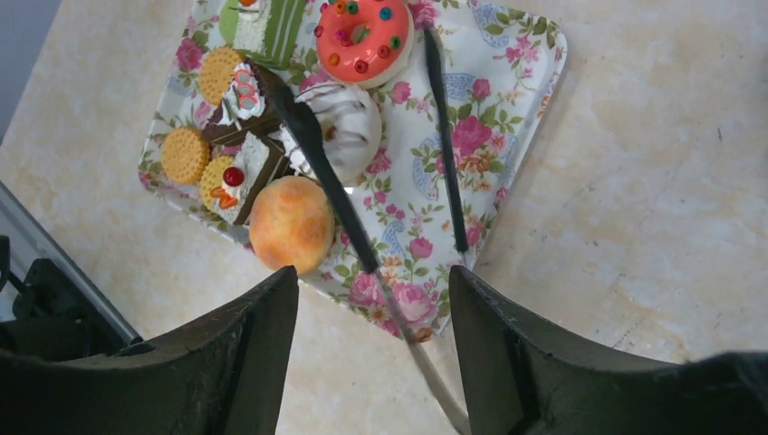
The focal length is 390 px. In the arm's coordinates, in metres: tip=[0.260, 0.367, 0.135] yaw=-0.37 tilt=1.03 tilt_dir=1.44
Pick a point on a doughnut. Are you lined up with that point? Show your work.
Doughnut: pixel (363, 58)
Spot straight below the gripper: (440, 270)
Offset right in the image ≈ -0.039 m
Offset up in the image ≈ 0.134 m
Image right, in the arm's axes = (cos(yaw), sin(yaw)) = (cos(-0.37), sin(-0.37)) = (0.932, -0.362)
Image up, in the arm's axes = (-sin(yaw), cos(yaw)) = (0.362, 0.932)
Move = offset right × image right + offset up × image up = -0.039 × (0.932, -0.362) + 0.134 × (0.362, 0.932) = (0.012, 0.139) m
Goal = tip + move = (0.260, 0.367) + (0.012, 0.139) = (0.272, 0.506) m
Distance to move = √(0.012² + 0.139²) = 0.140 m
Lined up (within 0.02 m)? 0.140 ≥ 0.02, so no
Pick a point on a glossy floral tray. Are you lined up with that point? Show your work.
Glossy floral tray: pixel (503, 43)
Spot straight below the gripper: (440, 270)
Offset right in the image ≈ 0.044 m
Offset up in the image ≈ 0.144 m
Image right, in the arm's axes = (cos(yaw), sin(yaw)) = (cos(-0.37), sin(-0.37)) = (0.932, -0.362)
Image up, in the arm's axes = (-sin(yaw), cos(yaw)) = (0.362, 0.932)
Move = offset right × image right + offset up × image up = 0.044 × (0.932, -0.362) + 0.144 × (0.362, 0.932) = (0.093, 0.118) m
Goal = tip + move = (0.260, 0.367) + (0.093, 0.118) = (0.353, 0.485) m
Distance to move = √(0.093² + 0.118²) = 0.150 m
Lined up (within 0.02 m)? 0.150 ≥ 0.02, so no
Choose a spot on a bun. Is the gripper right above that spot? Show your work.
Bun: pixel (292, 213)
Spot straight below the gripper: (440, 270)
Offset right in the image ≈ -0.089 m
Offset up in the image ≈ 0.036 m
Image right, in the arm's axes = (cos(yaw), sin(yaw)) = (cos(-0.37), sin(-0.37)) = (0.932, -0.362)
Image up, in the arm's axes = (-sin(yaw), cos(yaw)) = (0.362, 0.932)
Move = offset right × image right + offset up × image up = -0.089 × (0.932, -0.362) + 0.036 × (0.362, 0.932) = (-0.070, 0.066) m
Goal = tip + move = (0.260, 0.367) + (-0.070, 0.066) = (0.190, 0.433) m
Distance to move = √((-0.070)² + 0.066²) = 0.096 m
Lined up (within 0.02 m)? 0.096 ≥ 0.02, so no
